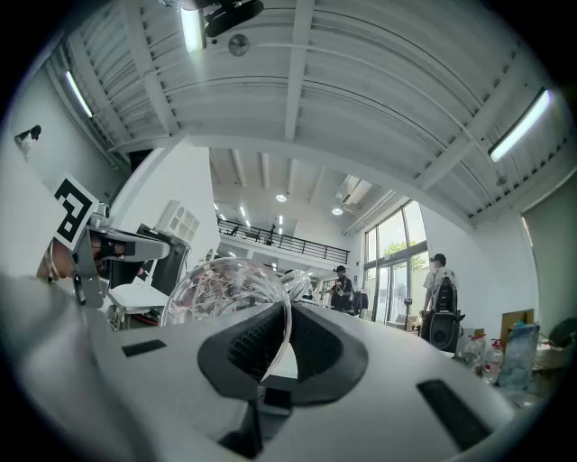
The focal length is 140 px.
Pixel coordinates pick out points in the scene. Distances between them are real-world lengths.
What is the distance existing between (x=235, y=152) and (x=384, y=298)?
8.74 metres

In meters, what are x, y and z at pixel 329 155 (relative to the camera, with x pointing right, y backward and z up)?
(0.462, -1.424, 0.926)

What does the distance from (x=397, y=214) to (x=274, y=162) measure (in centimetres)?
596.3

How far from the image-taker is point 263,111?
1.27 metres

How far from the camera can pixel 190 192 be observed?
2.76 metres

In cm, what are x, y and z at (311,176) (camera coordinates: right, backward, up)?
(104.4, -627.2, 284.6)

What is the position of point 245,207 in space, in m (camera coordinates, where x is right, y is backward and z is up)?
(-2.550, -7.476, 1.581)

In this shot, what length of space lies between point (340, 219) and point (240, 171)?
6.31 meters

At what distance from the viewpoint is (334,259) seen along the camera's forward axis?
7309 mm

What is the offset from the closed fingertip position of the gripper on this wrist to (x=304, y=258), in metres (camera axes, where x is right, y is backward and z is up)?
(0.742, -6.834, -1.189)

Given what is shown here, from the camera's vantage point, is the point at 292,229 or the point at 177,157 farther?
the point at 292,229

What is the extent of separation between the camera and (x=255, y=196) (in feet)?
25.23

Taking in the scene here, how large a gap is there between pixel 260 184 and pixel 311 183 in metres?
2.95

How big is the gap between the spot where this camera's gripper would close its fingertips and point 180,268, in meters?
1.99

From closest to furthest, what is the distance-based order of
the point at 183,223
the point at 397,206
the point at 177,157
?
the point at 177,157, the point at 183,223, the point at 397,206

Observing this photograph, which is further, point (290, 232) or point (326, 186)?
point (290, 232)

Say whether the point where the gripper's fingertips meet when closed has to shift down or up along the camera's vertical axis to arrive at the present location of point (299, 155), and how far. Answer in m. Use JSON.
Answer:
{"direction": "up", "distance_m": 1.020}

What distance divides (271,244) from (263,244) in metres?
0.55

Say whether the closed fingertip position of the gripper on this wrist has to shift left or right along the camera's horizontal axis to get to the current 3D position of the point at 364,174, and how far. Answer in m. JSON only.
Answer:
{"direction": "right", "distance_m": 0.954}

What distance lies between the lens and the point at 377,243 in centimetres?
560.0

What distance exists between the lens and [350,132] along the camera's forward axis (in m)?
1.29

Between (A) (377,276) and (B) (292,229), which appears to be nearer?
(A) (377,276)

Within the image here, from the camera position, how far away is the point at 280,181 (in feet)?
23.54

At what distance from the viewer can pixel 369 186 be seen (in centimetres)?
488.6

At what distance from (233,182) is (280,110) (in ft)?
24.06

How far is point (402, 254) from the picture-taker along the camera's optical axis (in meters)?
3.91

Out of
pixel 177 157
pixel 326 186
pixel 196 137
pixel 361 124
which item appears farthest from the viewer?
pixel 326 186
